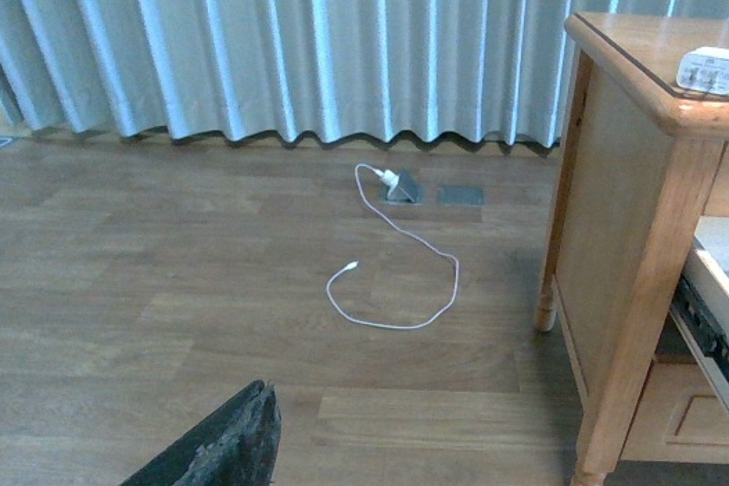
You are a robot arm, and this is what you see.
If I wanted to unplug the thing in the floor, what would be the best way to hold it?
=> Grip the plug, not the cord.
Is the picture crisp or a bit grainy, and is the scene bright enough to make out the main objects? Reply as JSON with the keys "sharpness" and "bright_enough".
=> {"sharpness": "a bit grainy", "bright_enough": true}
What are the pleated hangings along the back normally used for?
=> Curtains like these are normally used to cover windows and block light or give privacy.
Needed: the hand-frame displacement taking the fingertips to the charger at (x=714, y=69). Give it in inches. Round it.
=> 7 inches to the right, 0 inches up and 13 inches forward in the hand's frame.
